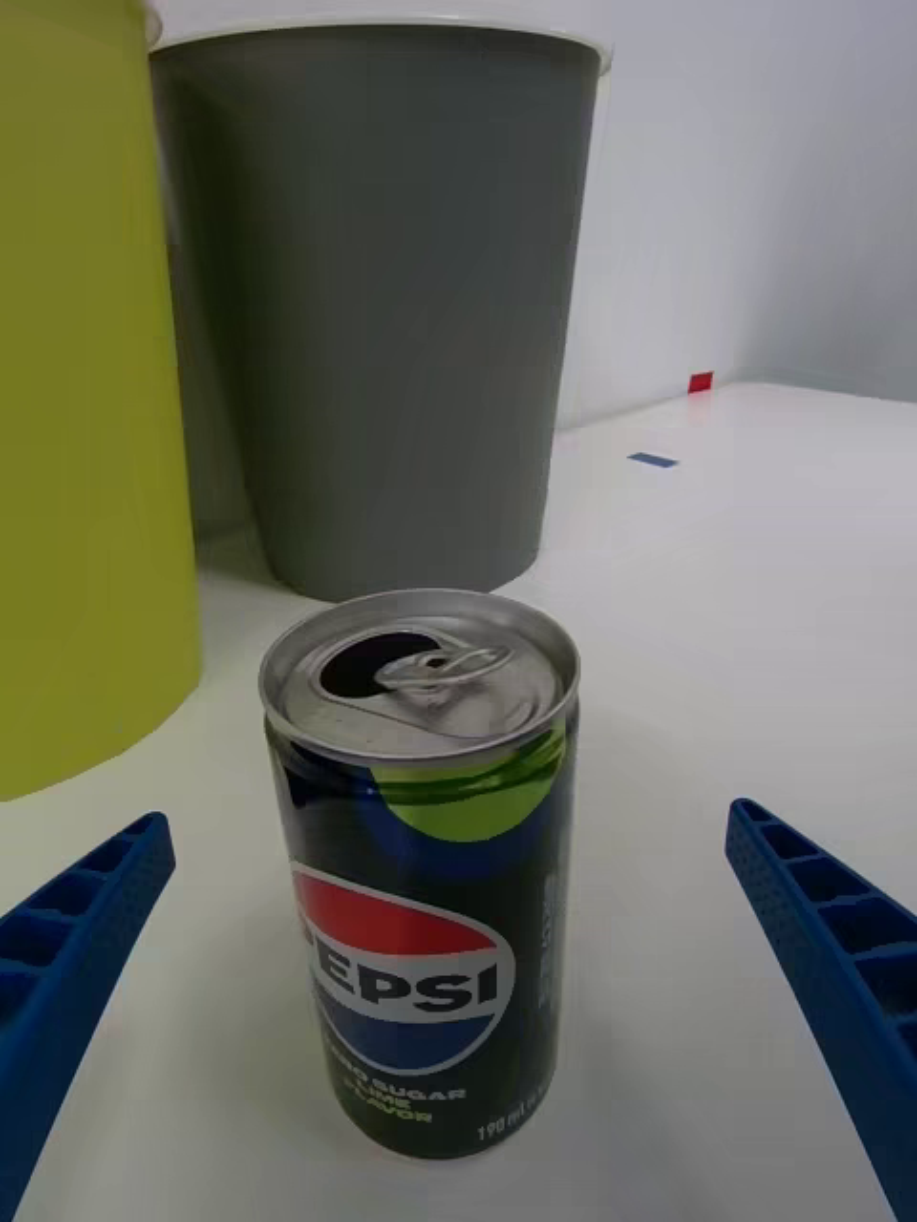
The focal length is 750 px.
> Teleop here, how wide is the can so I can set the jaws? Use inches.
Side to side, the width of the can is about 1.8 inches.
> Tell me the distance from the viewpoint to the gray bin. Use inches.
From the look of it, the gray bin is 11.5 inches from the camera.
> How far would I have to move to get from the gray bin seen at <383, 277> to the can seen at <425, 787> in a straight line? Use inches.
Measured point to point, the gray bin seen at <383, 277> and the can seen at <425, 787> are 9.7 inches apart.
